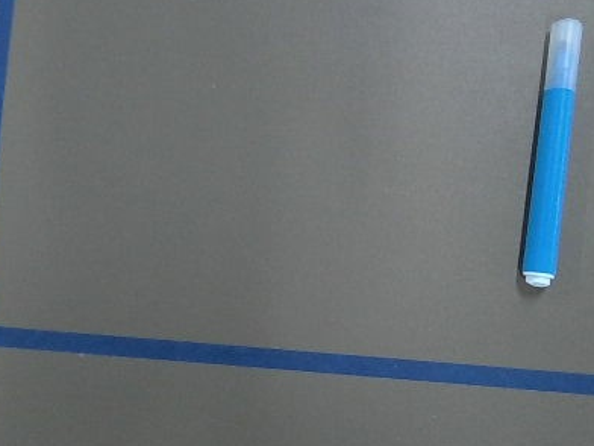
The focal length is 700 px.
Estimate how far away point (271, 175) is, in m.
0.35
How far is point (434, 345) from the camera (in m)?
0.35
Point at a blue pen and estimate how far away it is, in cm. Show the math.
Location: (541, 260)
Edges: (537, 287), (569, 19)
Apparent span = sqrt((569 - 537)**2 + (287 - 19)**2) = 270 px
Actual span ~ 13.5 cm
Distance = focal length * actual span / apparent span = 700 * 13.5 / 270 = 35.0 cm
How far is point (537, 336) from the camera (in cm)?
34.7
